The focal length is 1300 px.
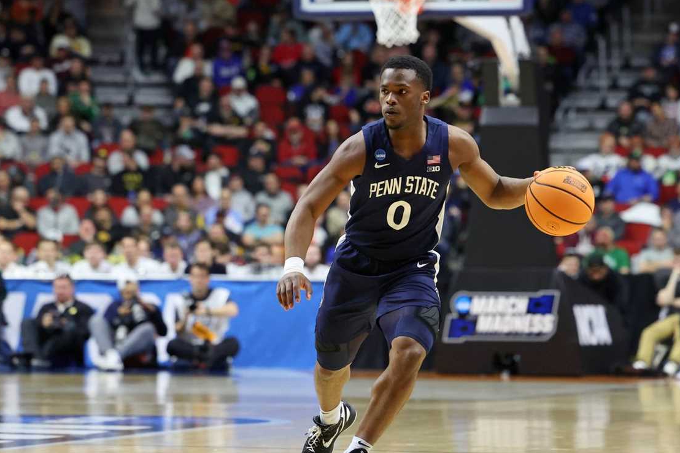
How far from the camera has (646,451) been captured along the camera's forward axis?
25.2ft

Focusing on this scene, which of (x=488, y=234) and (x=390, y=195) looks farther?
(x=488, y=234)

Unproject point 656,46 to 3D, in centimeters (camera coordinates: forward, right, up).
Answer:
(2482, 602, 342)

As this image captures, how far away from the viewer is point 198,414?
10188mm

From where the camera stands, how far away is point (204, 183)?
21.6 metres

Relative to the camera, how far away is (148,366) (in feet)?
54.8

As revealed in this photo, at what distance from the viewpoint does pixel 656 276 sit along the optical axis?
16.7m

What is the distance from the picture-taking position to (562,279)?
1568cm

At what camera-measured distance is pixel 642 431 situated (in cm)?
896

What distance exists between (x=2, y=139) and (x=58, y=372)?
305 inches

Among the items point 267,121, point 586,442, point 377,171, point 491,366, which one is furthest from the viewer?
point 267,121

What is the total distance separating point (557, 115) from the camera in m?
24.1

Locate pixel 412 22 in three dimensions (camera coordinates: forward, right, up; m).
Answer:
(14.84, 0.83, 2.32)

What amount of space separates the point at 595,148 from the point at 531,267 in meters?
7.78

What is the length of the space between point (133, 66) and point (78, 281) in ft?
32.6

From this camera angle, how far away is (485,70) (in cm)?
1638

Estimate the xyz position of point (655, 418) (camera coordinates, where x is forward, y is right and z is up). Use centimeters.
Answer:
(1007, 244, -149)

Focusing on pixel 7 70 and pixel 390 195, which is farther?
pixel 7 70

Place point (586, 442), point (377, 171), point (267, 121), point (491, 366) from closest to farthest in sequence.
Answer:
point (377, 171), point (586, 442), point (491, 366), point (267, 121)

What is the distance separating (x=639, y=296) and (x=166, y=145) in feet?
33.2

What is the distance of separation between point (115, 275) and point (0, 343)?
5.79 feet

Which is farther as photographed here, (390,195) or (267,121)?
(267,121)

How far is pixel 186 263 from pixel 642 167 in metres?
7.49
